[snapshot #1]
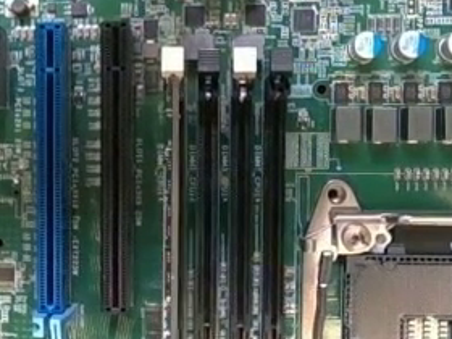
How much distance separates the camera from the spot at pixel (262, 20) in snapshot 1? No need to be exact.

around 20cm

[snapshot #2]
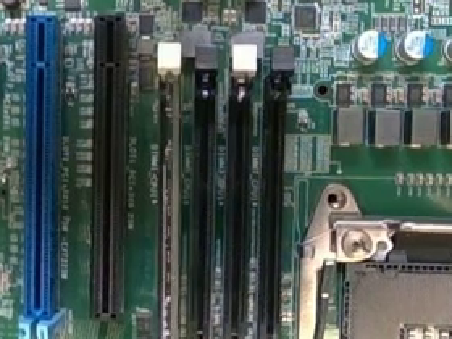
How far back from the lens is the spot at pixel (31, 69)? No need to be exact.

around 18cm

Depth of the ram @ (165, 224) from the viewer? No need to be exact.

around 19cm

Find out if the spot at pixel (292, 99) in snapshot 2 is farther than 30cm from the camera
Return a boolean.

false

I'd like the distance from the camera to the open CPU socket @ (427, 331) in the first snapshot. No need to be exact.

around 21cm

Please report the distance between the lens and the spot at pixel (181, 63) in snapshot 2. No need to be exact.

around 19cm

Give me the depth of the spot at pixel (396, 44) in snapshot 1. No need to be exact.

around 20cm

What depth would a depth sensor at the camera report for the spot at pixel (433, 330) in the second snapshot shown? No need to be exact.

around 20cm

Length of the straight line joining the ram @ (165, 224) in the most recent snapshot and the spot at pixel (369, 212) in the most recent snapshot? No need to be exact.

around 6cm

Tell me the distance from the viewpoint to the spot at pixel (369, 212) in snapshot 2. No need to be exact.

around 20cm

